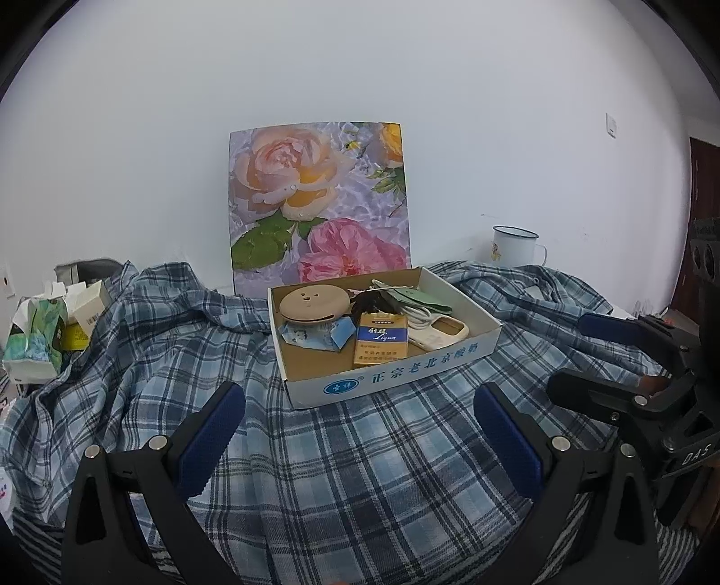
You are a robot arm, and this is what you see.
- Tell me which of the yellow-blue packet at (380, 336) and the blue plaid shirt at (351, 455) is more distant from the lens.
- the yellow-blue packet
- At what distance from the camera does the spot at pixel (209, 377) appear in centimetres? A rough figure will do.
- 26 cm
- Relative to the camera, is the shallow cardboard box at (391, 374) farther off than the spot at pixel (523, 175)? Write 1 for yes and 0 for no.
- 0
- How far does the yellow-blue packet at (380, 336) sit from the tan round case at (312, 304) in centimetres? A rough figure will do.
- 9 cm
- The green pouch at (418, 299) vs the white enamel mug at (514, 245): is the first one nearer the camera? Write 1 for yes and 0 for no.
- 1
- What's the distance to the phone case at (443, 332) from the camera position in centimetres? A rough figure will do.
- 32 cm
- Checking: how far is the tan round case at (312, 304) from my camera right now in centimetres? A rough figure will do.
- 32 cm
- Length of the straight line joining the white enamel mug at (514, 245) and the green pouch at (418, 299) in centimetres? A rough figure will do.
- 29 cm
